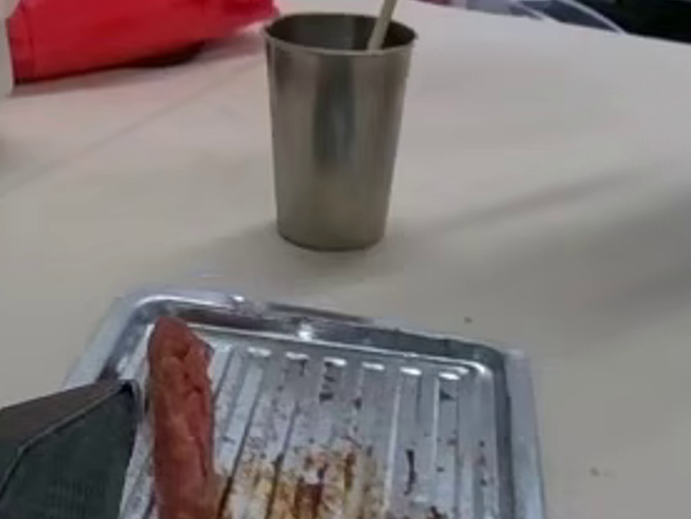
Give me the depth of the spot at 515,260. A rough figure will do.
about 41 cm
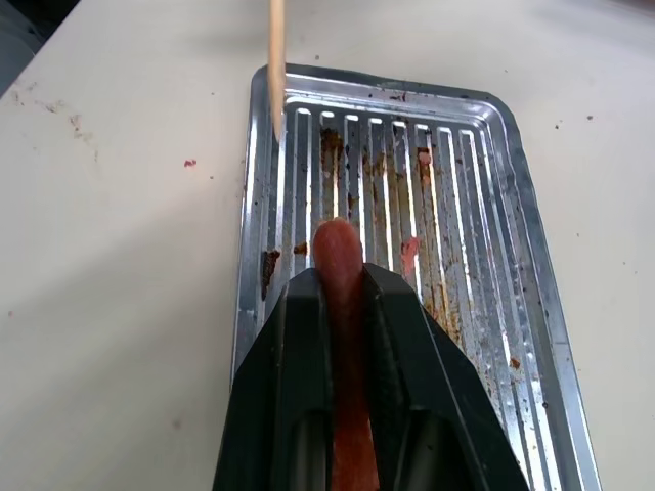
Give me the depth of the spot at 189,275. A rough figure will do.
about 17 cm
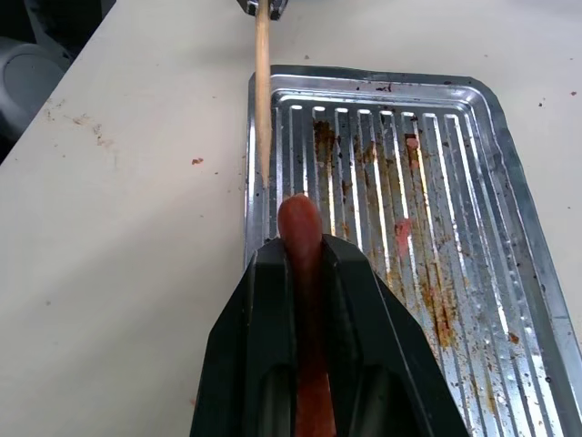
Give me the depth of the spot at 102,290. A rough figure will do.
about 15 cm
